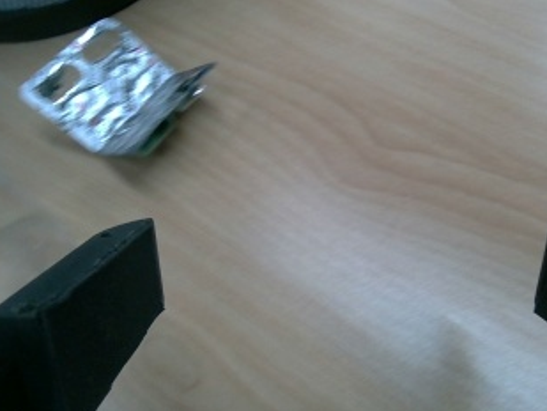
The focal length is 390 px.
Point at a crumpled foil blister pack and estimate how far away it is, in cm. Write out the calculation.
Pixel: (117, 87)
Edge pixels: (69, 44), (174, 125)
Size in pixels = sqrt((174 - 69)^2 + (125 - 44)^2) = 133 px
True size: about 6.1 cm
Depth = focal length * true size / size in pixels = 390 * 6.1 / 133 = 17.9 cm
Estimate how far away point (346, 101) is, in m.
0.186
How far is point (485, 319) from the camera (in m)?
0.134
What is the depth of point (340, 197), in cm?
16.1
